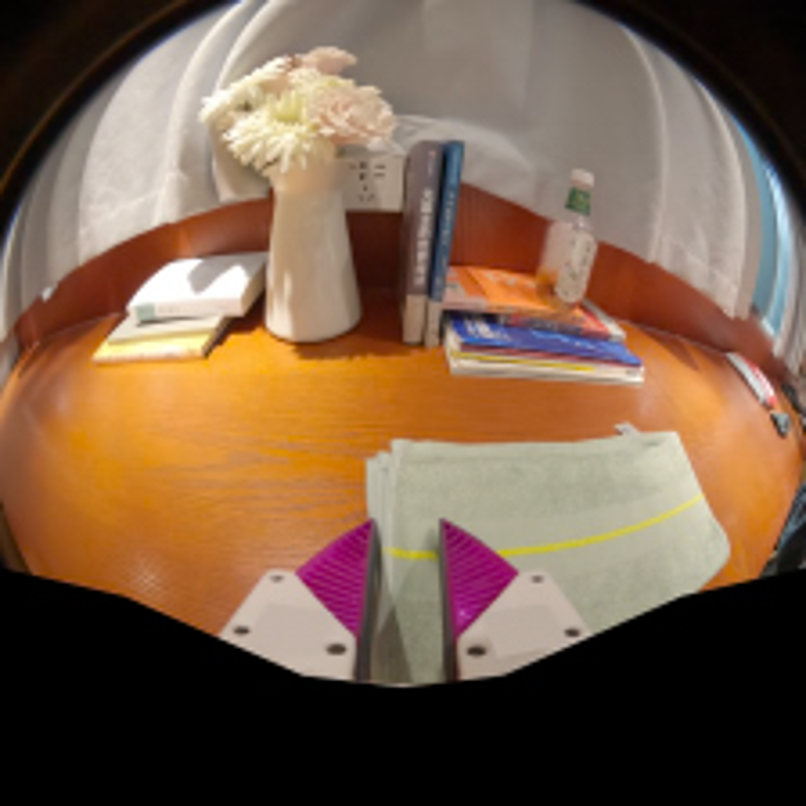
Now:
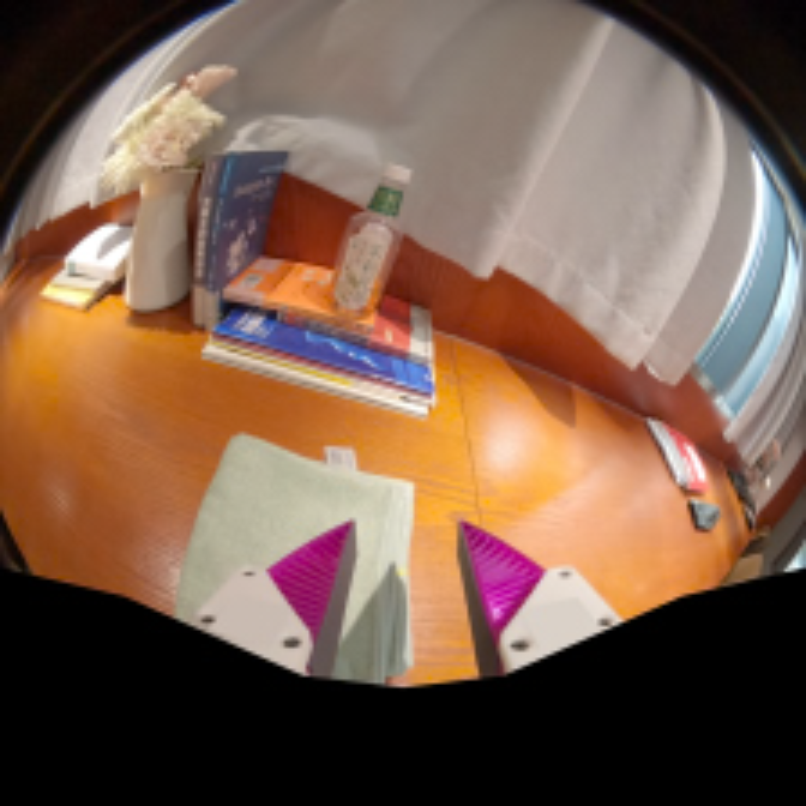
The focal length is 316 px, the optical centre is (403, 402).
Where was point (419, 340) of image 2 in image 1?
[606, 321]
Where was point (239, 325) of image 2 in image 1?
[474, 333]
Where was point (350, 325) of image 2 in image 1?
[567, 317]
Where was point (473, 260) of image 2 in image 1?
[644, 249]
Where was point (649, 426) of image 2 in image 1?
[730, 359]
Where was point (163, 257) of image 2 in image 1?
[338, 269]
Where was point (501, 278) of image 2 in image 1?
[627, 258]
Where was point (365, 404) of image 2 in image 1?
[606, 385]
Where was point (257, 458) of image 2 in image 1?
[593, 451]
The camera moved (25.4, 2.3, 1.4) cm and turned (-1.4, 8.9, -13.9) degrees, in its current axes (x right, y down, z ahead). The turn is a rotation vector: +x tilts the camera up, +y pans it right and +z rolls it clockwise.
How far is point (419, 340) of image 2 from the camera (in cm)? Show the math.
Match in image 1: (606, 321)
Lens distortion: too large to triangulate
Estimated depth ≈ 44.2 cm
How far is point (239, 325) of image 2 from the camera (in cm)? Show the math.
Match in image 1: (474, 333)
Lens distortion: too large to triangulate
Estimated depth ≈ 35.1 cm
